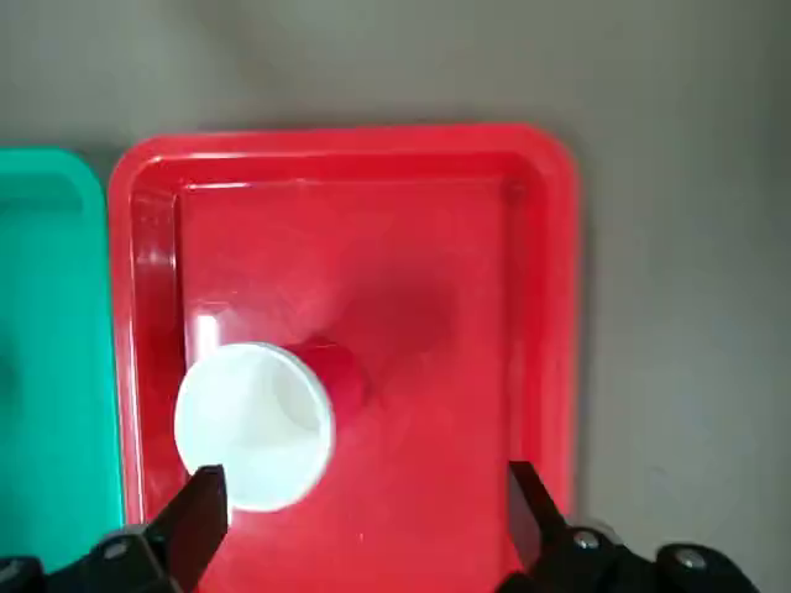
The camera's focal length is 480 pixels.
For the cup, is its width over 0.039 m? yes
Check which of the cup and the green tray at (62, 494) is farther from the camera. the green tray
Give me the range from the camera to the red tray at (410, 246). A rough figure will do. 0.29 m
